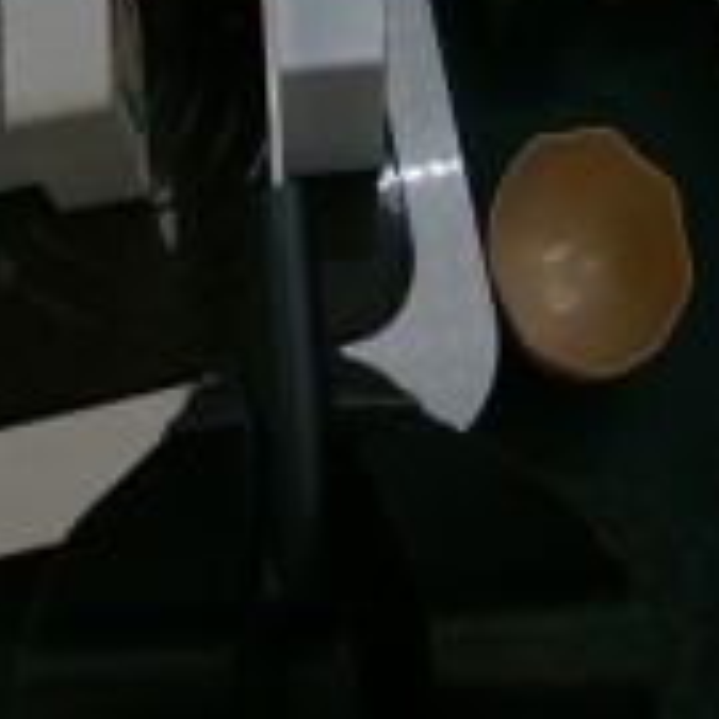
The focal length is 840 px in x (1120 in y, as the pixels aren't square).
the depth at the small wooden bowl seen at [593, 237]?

about 0.207 m

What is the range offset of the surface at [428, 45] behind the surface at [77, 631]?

about 0.132 m

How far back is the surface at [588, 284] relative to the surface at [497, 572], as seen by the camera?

about 0.127 m

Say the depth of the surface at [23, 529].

about 0.174 m

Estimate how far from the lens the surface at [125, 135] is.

about 0.168 m

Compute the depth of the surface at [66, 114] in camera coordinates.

about 0.156 m

